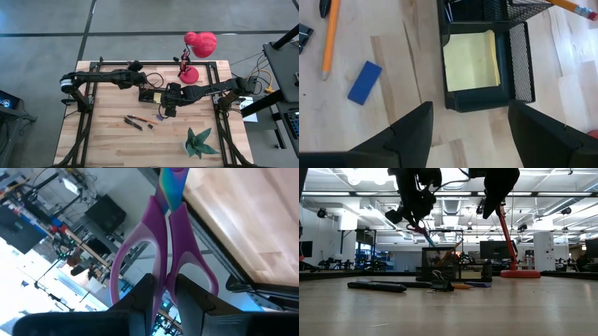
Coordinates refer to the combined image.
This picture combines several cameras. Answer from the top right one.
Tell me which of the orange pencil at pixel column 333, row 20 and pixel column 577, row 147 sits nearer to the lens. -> Pixel column 577, row 147 is nearer.
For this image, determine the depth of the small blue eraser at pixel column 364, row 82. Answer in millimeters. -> It's roughly 240 millimeters from the lens.
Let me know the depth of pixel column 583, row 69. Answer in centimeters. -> Looks like 32.7 centimeters.
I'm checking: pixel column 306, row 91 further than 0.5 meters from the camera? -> no
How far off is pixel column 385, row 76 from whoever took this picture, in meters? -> Pixel column 385, row 76 sits about 0.253 meters away.
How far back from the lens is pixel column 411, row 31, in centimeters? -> Maybe 26.2 centimeters.
